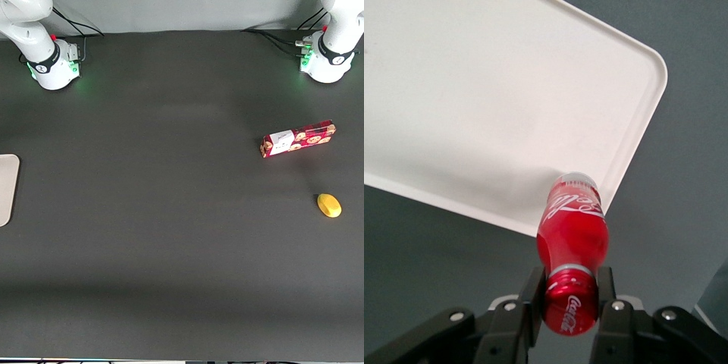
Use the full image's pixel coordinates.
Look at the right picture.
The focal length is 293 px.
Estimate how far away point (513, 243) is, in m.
0.373
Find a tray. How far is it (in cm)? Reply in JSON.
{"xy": [477, 106], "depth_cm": 31.4}
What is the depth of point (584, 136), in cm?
34.3
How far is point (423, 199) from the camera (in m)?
0.336
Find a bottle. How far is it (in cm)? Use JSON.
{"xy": [571, 228], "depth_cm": 16.5}
